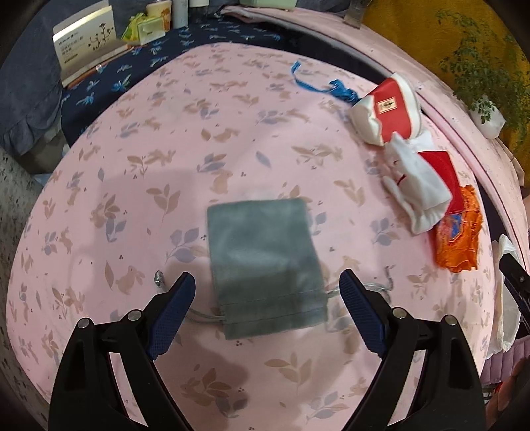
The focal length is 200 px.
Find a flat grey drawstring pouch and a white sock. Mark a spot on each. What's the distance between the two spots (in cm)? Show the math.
Flat grey drawstring pouch: at (265, 272), depth ≈ 12.9 cm
White sock: at (416, 195), depth ≈ 14.4 cm
Gap across the image ≈ 14.4 cm
Depth gap = 14.4 - 12.9 = 1.5 cm
Straight-line distance = √(gap across the image² + depth gap²) = √(14.4² + 1.5²) = 14.5 cm
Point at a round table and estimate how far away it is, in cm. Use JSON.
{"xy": [138, 186], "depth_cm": 15.4}
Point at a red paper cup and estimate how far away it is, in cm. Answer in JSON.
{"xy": [390, 108], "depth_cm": 18.2}
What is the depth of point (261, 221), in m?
0.15
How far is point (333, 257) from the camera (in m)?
0.15
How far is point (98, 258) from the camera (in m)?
0.12
